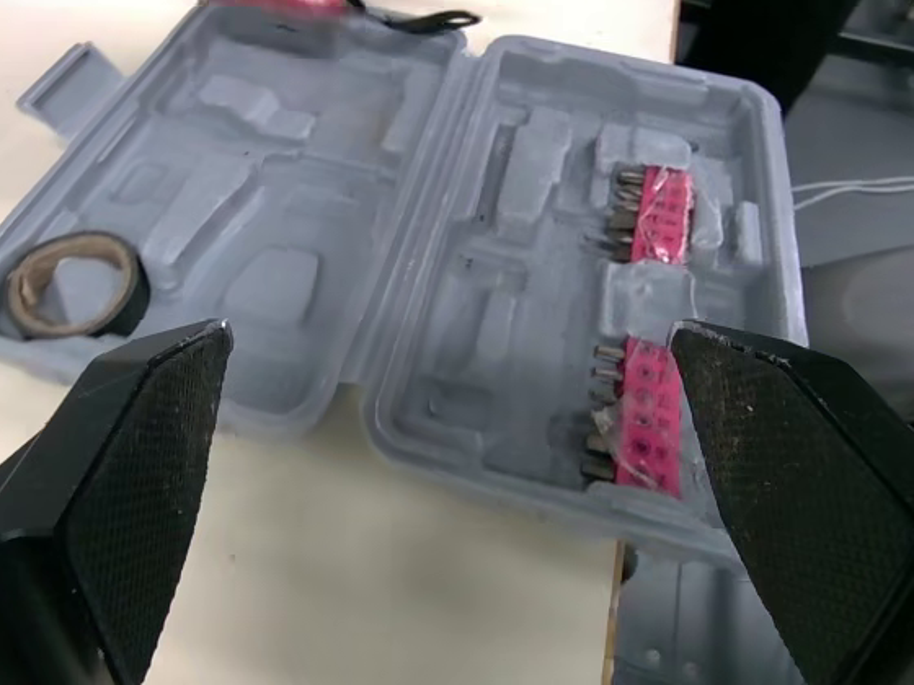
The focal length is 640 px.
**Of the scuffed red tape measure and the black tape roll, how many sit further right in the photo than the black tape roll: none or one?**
one

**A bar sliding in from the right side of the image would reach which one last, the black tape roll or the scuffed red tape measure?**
the black tape roll

